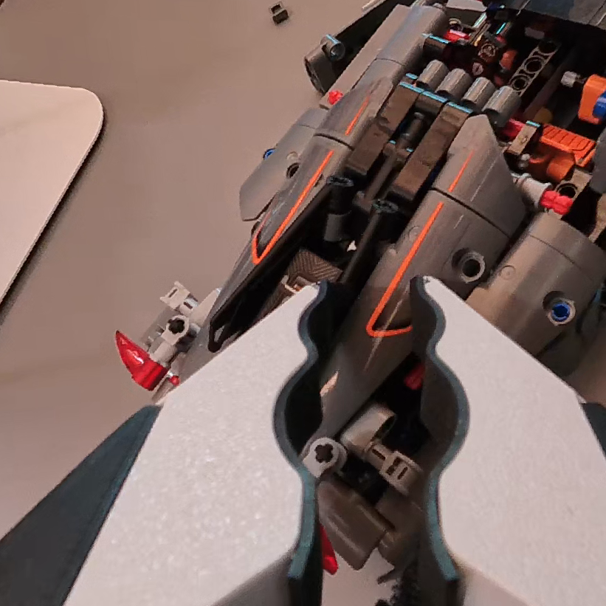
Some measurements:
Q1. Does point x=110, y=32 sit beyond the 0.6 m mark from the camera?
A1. No.

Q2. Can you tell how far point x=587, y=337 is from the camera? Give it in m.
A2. Approx. 0.168 m.

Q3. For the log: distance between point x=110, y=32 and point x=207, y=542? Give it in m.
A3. Approx. 0.348 m.

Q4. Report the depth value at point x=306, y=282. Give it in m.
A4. Approx. 0.162 m.

